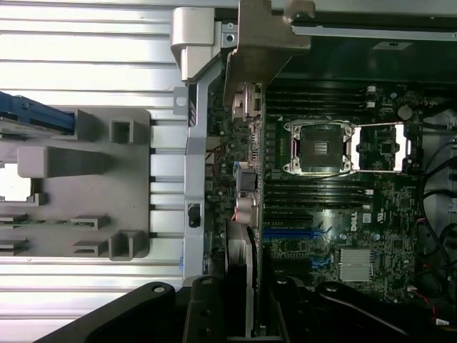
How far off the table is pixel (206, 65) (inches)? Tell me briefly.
It's 6.4 inches up.
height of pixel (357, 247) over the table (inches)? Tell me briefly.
Its height is 0.6 inches.
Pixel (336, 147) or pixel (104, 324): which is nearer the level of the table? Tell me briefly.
Pixel (336, 147) is lower.
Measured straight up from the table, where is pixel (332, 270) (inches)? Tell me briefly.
Its height is 0.6 inches.
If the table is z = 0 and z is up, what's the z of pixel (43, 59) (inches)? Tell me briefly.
Its height is 0.0 inches.
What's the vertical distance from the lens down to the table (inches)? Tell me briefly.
It's 15.6 inches up.
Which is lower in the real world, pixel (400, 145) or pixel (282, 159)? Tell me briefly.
It's pixel (282, 159).
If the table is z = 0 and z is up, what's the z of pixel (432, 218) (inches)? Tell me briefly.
Its height is 0.0 inches.
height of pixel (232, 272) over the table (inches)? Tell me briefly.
It's 10.9 inches up.
